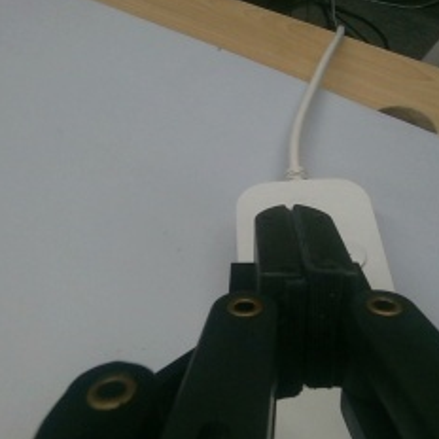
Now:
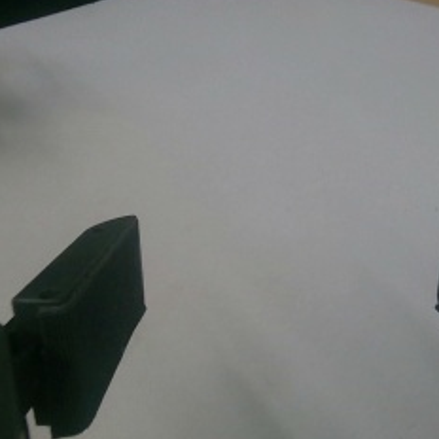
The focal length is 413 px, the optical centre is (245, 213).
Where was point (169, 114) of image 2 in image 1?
out of view
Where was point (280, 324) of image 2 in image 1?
out of view
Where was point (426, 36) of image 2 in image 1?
[161, 87]
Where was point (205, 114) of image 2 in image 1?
out of view
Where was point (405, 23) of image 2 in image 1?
[139, 63]
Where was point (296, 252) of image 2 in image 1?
out of view
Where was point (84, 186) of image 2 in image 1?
out of view
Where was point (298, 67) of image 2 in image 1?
out of view
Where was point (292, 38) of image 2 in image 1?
out of view
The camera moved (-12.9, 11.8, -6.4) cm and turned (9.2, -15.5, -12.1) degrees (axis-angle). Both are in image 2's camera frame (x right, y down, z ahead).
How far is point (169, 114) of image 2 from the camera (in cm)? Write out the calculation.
Same point in image 1: out of view, so can't triangulate
Estimated depth: about 32.7 cm
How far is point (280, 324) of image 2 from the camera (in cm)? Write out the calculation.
Same point in image 1: out of view, so can't triangulate
Estimated depth: about 18.8 cm
